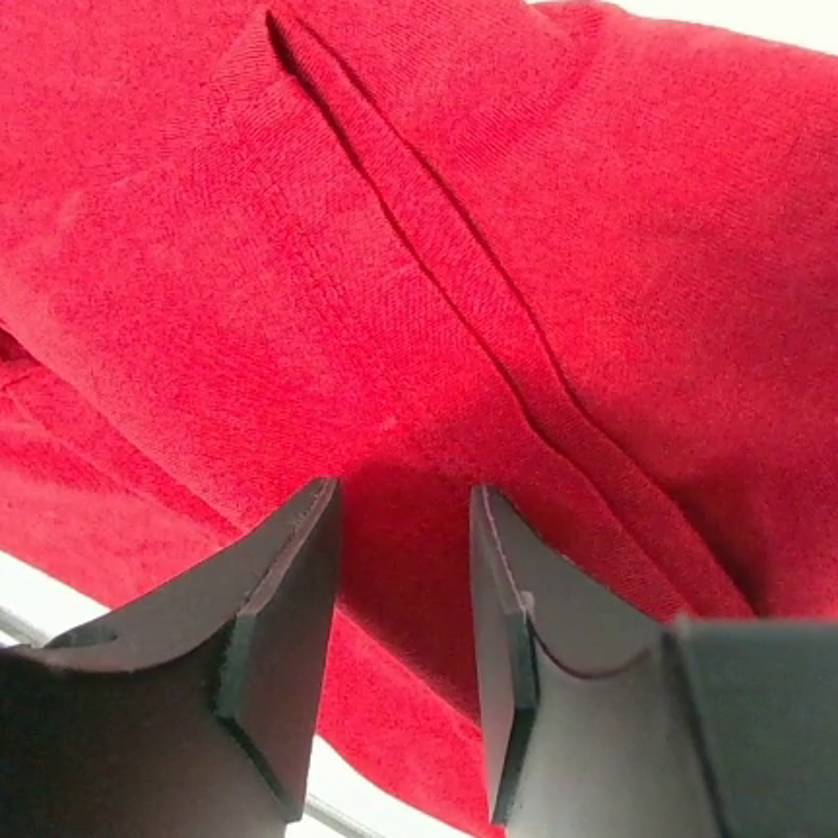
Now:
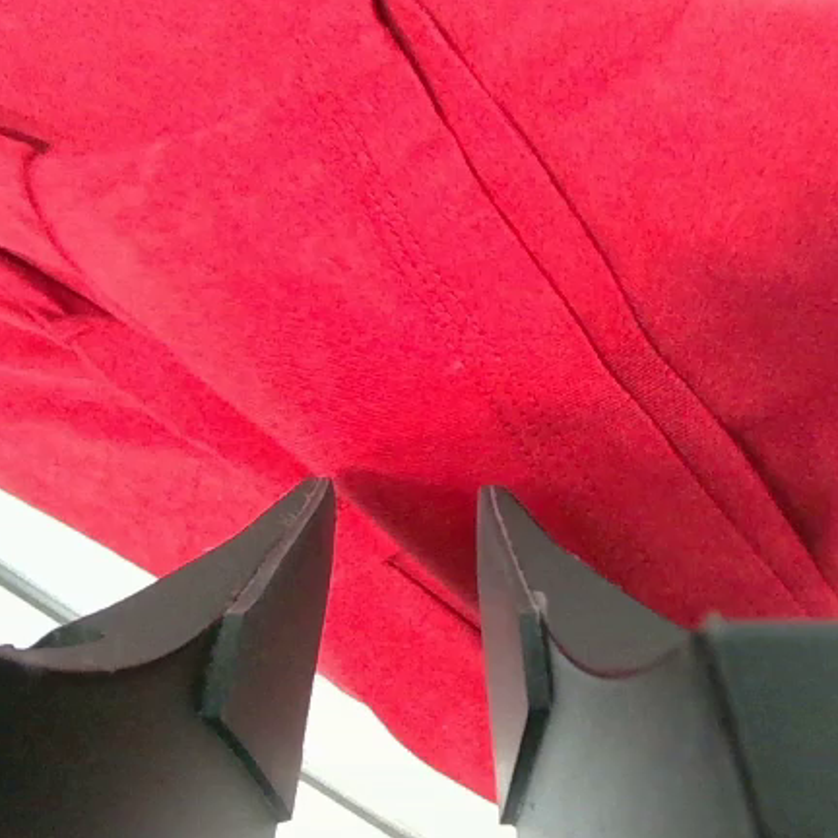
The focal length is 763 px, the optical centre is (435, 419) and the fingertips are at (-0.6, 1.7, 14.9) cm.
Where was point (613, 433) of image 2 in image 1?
[549, 492]
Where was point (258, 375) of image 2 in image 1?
[188, 434]
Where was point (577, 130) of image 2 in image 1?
[493, 183]
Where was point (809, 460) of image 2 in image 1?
[741, 521]
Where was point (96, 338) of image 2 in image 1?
[30, 386]
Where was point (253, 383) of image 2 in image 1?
[183, 443]
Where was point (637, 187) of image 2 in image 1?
[555, 244]
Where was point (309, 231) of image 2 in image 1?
[234, 284]
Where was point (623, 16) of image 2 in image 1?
[531, 64]
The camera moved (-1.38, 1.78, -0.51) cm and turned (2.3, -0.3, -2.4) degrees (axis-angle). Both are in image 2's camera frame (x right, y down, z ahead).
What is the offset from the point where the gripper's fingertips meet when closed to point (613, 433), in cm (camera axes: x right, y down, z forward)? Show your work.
Same point in image 1: (549, 492)
Lens distortion: small
With the camera's turn undone = (549, 492) rotated by (-2.3, 0.3, 2.4) degrees = (550, 528)
Shift in y = 528 - 433 = 95 px
Pixels from centre = 528 - 419 = 109 px
Depth = (focal length · move down - pixels from centre · move ahead) / shift = (763 · 1.78 - 109 · (-0.51)) / 95 = (1358.14 - (-55.59)) / 95 = 1413.73 / 95 = 14.9 cm
Right of the camera = (x - centre x) · depth / focal length = (613 - 435) · 14.9 / 763 = 3.5 cm
Down from the camera = (y - centre y) · depth / focal length = (433 - 419) · 14.9 / 763 = 0.3 cm
Offset = (right, down, depth) - fingertips = (3.5, 0.3, 14.9) - (-0.6, 1.7, 14.9) = (4.1, -1.4, 0.0) cm
Between the fingers? maybe
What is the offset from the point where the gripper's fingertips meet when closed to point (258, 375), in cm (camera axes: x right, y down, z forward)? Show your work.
Same point in image 1: (188, 434)
Lens distortion: small
With the camera's turn undone = (188, 434) rotated by (-2.3, 0.3, 2.4) degrees = (191, 454)
Shift in y = 454 - 375 = 79 px
Pixels from centre = 454 - 419 = 35 px
Depth = (focal length · move down - pixels from centre · move ahead) / shift = (763 · 1.78 - 35 · (-0.51)) / 79 = (1358.14 - (-17.85)) / 79 = 1375.99 / 79 = 17.4 cm
Right of the camera = (x - centre x) · depth / focal length = (258 - 435) · 17.4 / 763 = -4.0 cm
Down from the camera = (y - centre y) · depth / focal length = (375 - 419) · 17.4 / 763 = -1.0 cm
Offset = (right, down, depth) - fingertips = (-4.0, -1.0, 17.4) - (-0.6, 1.7, 14.9) = (-3.4, -2.7, 2.5) cm
Between the fingers? no
